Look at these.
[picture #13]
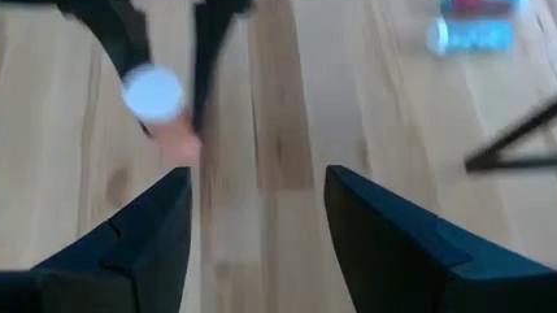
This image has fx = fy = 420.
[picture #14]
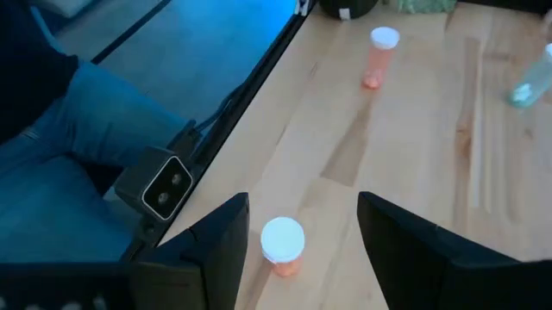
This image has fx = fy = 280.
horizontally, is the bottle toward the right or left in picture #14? Right.
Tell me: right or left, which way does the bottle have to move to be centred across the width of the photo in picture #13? Left.
